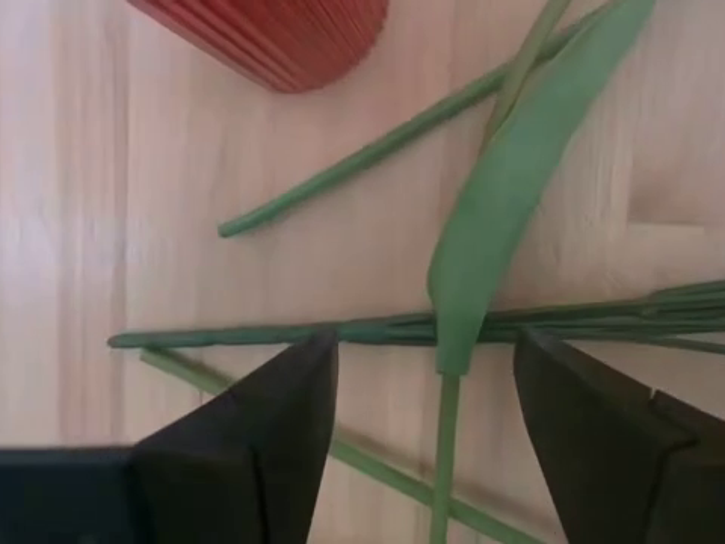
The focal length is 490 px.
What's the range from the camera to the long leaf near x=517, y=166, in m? ~0.110 m
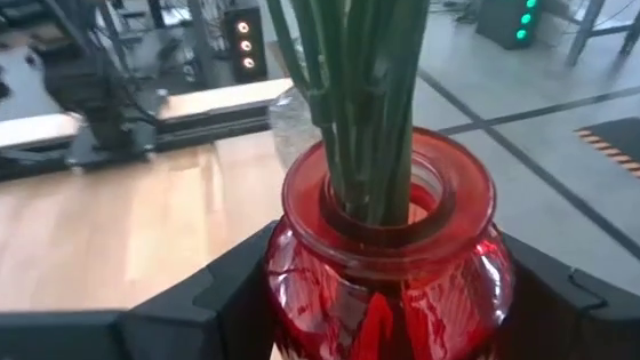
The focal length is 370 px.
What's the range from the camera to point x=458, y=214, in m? ~0.073 m
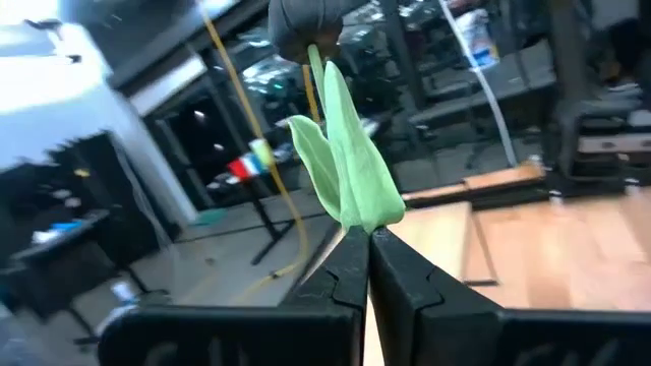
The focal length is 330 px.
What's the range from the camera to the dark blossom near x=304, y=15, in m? ~0.133 m
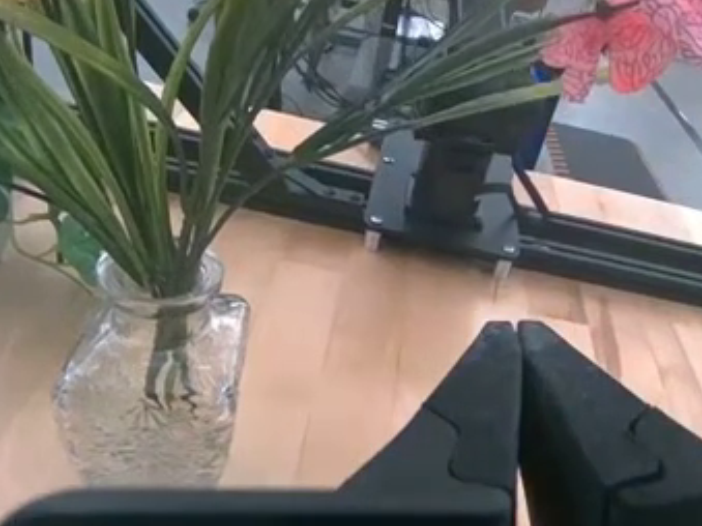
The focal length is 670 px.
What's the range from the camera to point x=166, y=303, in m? ~0.252 m
